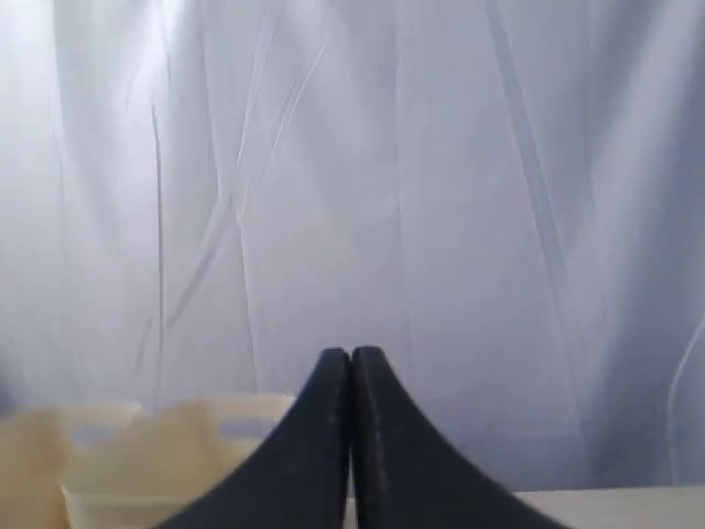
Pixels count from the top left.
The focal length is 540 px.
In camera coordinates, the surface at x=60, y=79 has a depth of eighty-five centimetres.
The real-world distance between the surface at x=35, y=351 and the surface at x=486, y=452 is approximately seventy-three centimetres.
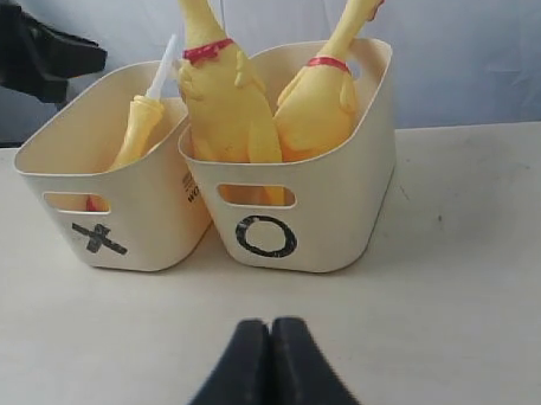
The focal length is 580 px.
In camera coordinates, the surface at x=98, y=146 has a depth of seventy-two centimetres.
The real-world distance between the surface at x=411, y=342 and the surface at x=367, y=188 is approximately fifteen centimetres.
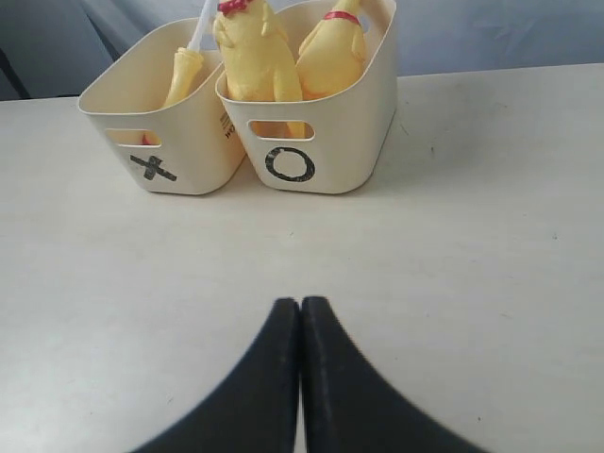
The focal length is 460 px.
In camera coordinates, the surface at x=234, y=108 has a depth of fifty centimetres.
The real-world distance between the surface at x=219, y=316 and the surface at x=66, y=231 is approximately thirty centimetres.
